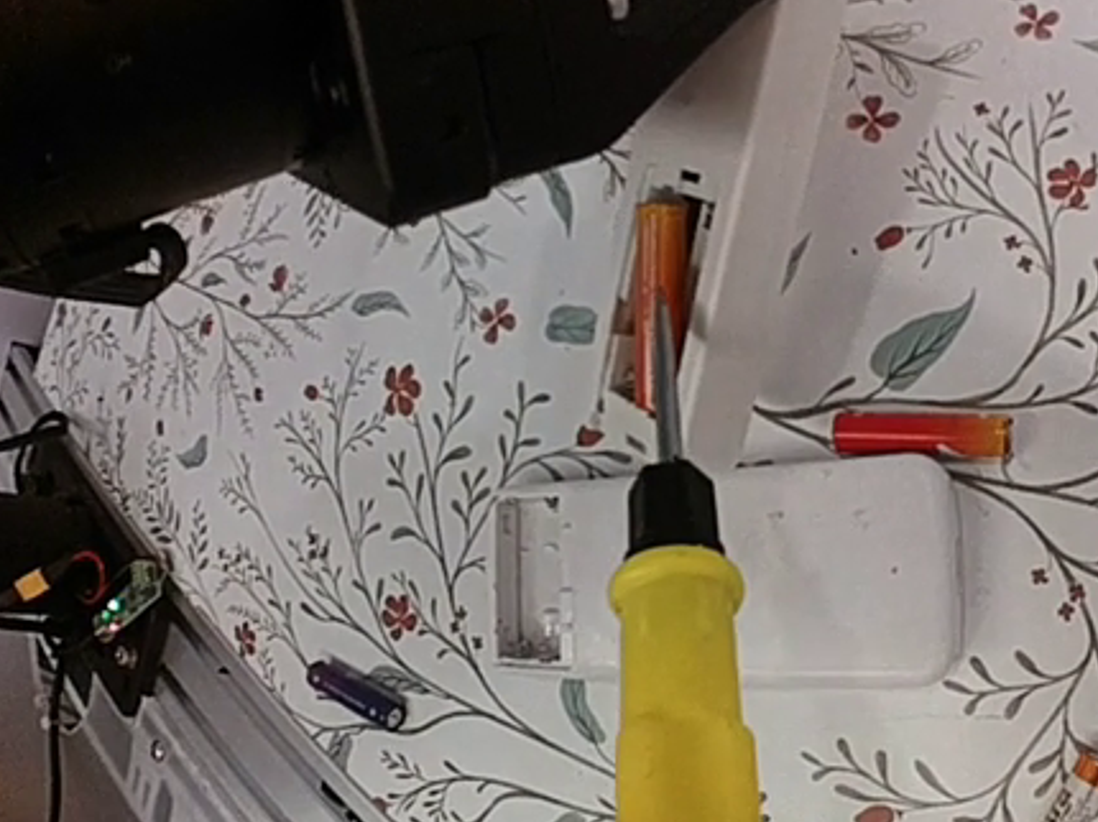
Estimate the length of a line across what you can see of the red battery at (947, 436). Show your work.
Physical size: about 4.2 cm
Edge pixels: (833, 434), (1009, 438)
Size in the image = sqrt((1009 - 833)^2 + (438 - 434)^2) = 176 px
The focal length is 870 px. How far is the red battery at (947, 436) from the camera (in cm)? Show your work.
Depth = focal length * physical size / size in the image = 870 * 4.2 / 176 = 20.8 cm
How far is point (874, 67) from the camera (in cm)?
22.8
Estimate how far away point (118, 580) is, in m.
0.35
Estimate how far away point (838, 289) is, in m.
0.22
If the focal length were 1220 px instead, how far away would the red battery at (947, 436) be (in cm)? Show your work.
Depth = focal length * physical size / size in the image = 1220 * 4.2 / 176 = 29.1 cm
